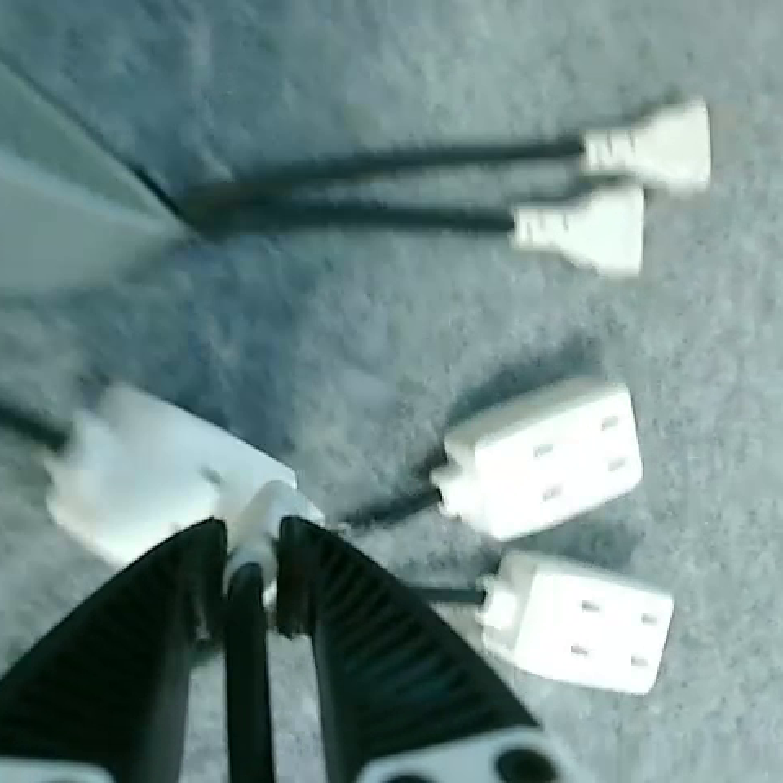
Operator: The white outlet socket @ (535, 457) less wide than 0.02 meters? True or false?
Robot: False
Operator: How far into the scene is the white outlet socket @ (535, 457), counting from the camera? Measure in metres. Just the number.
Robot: 0.189
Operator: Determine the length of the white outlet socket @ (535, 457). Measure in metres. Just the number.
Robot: 0.056
